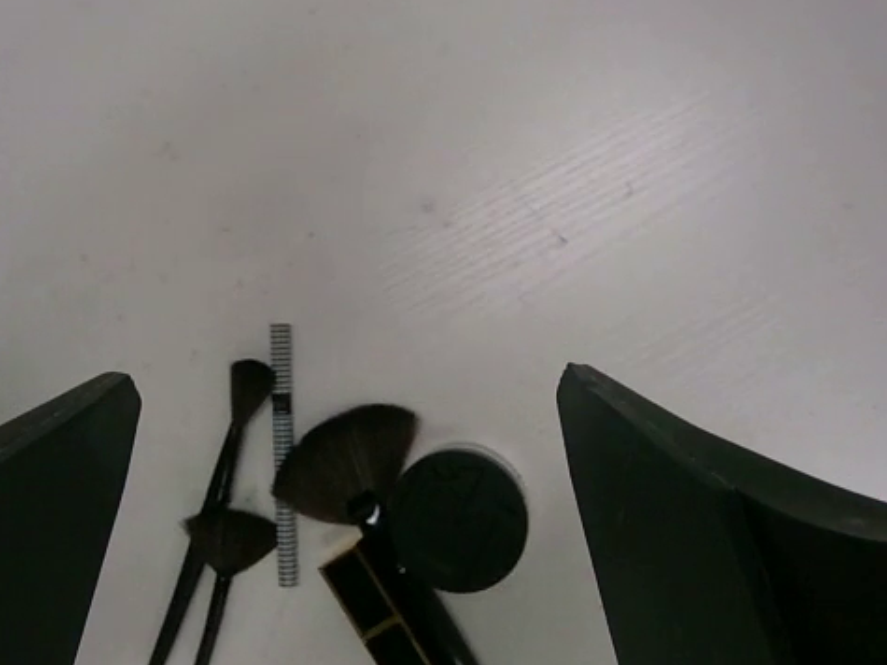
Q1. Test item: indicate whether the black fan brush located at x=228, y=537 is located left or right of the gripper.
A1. left

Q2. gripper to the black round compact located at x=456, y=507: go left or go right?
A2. right

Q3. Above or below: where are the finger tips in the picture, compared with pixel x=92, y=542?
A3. above

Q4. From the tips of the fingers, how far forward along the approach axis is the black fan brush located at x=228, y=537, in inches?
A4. approx. 2.4 in

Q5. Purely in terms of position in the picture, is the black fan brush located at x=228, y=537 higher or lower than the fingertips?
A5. lower

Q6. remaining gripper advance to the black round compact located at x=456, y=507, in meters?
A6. approx. 0.053 m

